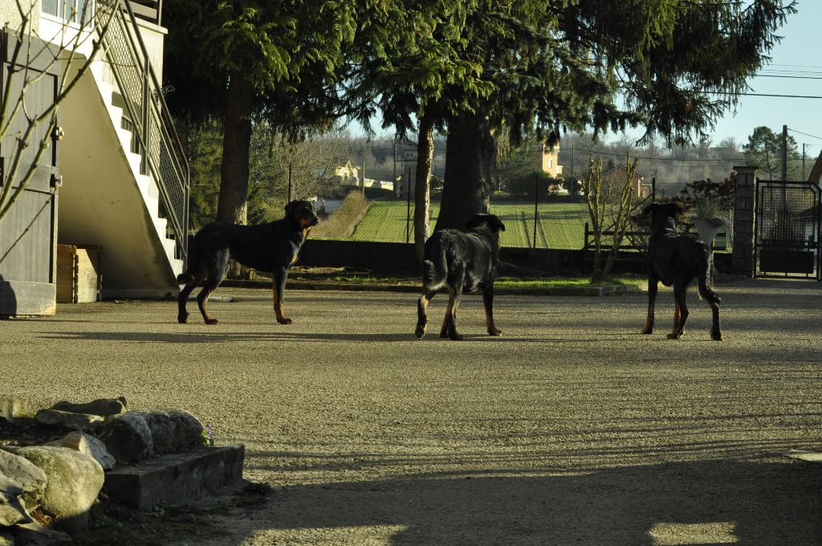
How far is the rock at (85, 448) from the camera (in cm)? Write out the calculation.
Edge pixels: (51, 441), (114, 468)
Actual size ~ 29.3 cm
Size in the image = sqrt((114 - 51)**2 + (468 - 441)**2) = 69 px
Focal length ~ 2090 px
Depth = focal length * actual size / size in the image = 2090 * 29.3 / 69 = 887.5 cm
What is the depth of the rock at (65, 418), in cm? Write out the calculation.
Edge pixels: (35, 416), (102, 425)
Actual size ~ 33.2 cm
Size in the image = sqrt((102 - 35)**2 + (425 - 416)**2) = 68 px
Depth = focal length * actual size / size in the image = 2090 * 33.2 / 68 = 1020.4 cm
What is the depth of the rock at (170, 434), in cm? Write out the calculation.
Edge pixels: (134, 412), (203, 446)
Actual size ~ 37.0 cm
Size in the image = sqrt((203 - 134)**2 + (446 - 412)**2) = 77 px
Depth = focal length * actual size / size in the image = 2090 * 37.0 / 77 = 1004.3 cm
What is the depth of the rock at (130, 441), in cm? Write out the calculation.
Edge pixels: (126, 412), (126, 465)
Actual size ~ 24.0 cm
Size in the image = 465 - 412 = 53 px
Depth = focal length * actual size / size in the image = 2090 * 24.0 / 53 = 946.4 cm
